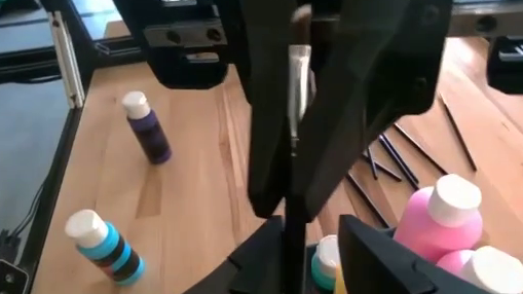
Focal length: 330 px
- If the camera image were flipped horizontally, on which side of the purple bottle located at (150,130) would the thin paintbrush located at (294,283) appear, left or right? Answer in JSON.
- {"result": "left"}
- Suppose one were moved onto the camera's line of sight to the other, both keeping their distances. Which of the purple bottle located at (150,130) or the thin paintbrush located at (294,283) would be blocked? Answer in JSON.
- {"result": "the purple bottle"}
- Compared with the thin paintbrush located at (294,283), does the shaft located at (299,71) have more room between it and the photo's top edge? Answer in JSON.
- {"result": "no"}
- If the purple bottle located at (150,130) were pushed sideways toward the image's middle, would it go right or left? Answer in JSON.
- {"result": "right"}
